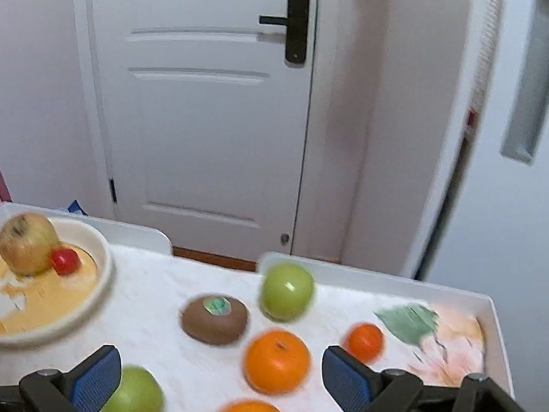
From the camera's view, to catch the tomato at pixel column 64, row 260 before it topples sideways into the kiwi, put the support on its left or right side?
right
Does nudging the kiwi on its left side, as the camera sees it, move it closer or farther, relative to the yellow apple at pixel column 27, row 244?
farther
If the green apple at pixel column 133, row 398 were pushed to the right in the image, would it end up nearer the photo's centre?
yes
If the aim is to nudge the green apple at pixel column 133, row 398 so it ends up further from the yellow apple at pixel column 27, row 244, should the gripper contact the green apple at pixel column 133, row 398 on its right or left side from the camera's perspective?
left
